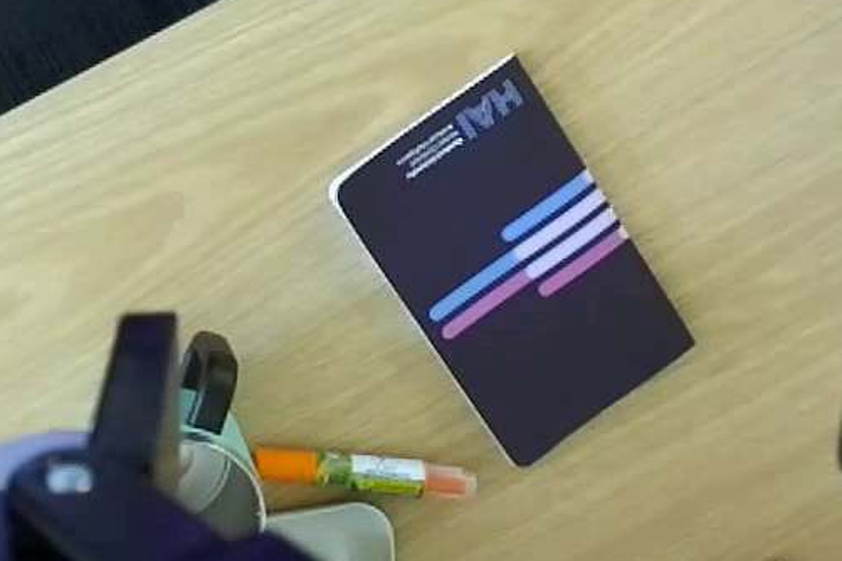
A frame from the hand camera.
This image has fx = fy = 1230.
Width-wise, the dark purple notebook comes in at 0.131 m.
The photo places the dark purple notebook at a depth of 0.701 m.
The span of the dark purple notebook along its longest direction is 0.206 m.
